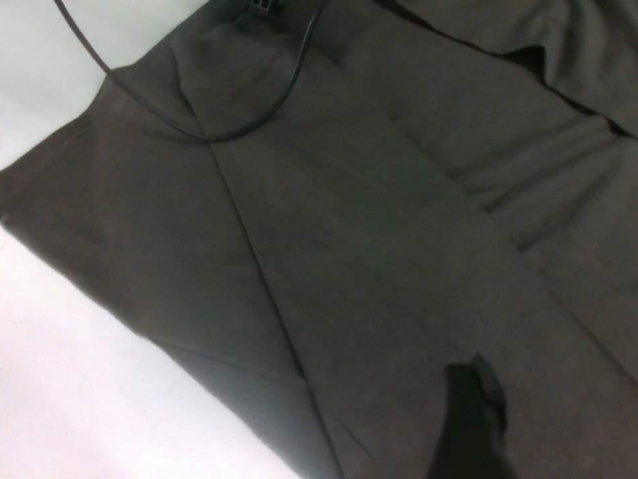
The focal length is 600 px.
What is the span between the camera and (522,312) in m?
0.41

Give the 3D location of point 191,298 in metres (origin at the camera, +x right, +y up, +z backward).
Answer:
(-0.091, -0.042, -0.440)

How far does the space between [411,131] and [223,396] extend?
25.5 centimetres

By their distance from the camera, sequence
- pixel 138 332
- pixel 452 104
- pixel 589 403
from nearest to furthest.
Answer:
pixel 589 403
pixel 138 332
pixel 452 104

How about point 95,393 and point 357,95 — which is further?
point 357,95

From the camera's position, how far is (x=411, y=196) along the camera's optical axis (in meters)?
0.46

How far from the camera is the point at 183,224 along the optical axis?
0.47 metres

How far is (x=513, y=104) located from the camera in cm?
49.7

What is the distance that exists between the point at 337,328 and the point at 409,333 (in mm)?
50

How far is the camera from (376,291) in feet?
1.41

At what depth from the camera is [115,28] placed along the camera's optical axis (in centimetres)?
57.4

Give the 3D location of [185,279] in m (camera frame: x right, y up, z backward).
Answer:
(-0.096, -0.029, -0.447)

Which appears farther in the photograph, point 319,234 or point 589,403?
point 319,234

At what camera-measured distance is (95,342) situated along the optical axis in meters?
0.44

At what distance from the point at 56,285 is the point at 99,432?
0.386ft

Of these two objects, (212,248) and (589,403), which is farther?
(212,248)

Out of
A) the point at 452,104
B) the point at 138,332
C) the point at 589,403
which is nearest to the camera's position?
the point at 589,403

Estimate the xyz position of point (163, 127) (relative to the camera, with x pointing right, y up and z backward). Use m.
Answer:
(-0.128, 0.092, -0.514)

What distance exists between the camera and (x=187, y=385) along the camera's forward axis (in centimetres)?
41.5

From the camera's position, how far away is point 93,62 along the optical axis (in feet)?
1.83

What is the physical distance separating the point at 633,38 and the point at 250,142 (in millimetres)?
343

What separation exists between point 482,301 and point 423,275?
45mm

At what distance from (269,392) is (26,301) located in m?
0.19
